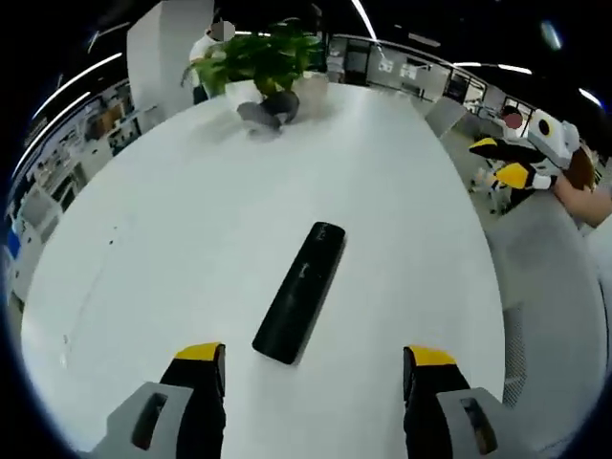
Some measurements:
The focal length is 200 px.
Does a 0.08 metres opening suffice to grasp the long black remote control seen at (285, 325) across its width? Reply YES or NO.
YES.
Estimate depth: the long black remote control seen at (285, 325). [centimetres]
Maybe 16.1 centimetres.
